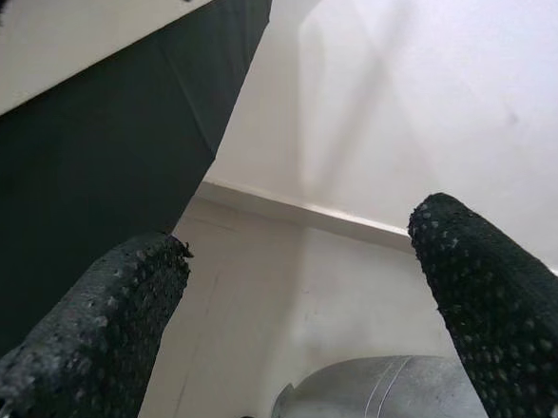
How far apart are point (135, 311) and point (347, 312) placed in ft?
2.82

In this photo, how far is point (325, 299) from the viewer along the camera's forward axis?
88.8 cm

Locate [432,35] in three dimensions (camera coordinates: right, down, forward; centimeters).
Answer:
(25.6, -29.0, 64.7)

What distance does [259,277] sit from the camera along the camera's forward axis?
883 mm

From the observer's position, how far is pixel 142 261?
79 millimetres

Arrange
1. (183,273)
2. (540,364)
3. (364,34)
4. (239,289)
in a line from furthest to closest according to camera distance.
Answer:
(239,289)
(364,34)
(183,273)
(540,364)

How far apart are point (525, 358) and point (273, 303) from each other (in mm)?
818

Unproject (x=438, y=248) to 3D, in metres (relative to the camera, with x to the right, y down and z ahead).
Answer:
(0.036, 0.009, 0.088)

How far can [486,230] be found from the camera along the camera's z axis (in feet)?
0.27

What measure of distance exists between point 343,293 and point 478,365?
0.86 metres

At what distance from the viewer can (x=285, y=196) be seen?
0.97 m

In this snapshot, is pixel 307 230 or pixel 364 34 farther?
pixel 307 230

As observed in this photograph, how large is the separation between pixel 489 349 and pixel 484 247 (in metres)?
0.02

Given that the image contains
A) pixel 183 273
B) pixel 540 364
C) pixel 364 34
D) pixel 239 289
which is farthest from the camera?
pixel 239 289

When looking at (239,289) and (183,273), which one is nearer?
(183,273)

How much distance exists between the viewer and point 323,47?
0.69 meters

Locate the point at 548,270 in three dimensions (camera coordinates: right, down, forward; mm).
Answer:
(49, 11, 70)

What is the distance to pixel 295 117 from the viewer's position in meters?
0.80

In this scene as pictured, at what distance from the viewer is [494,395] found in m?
0.07

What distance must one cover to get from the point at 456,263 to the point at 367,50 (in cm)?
67.6

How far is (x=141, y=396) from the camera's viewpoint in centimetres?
7.8
